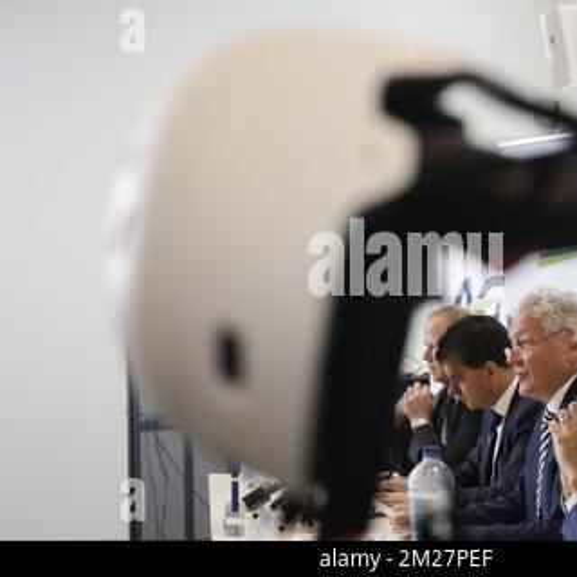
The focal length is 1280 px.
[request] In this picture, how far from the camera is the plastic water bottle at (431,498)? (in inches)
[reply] Its depth is about 134.7in.
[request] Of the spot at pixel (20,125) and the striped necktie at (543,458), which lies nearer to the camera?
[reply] Looks like the striped necktie at (543,458).
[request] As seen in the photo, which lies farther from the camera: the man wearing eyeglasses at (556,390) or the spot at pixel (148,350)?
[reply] It would be the man wearing eyeglasses at (556,390).
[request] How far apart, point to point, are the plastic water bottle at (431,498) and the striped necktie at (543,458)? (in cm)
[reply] It comes to 32.1cm.
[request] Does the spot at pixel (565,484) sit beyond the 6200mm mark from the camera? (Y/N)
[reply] N
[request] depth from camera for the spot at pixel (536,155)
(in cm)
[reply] 299.0cm, roughly.
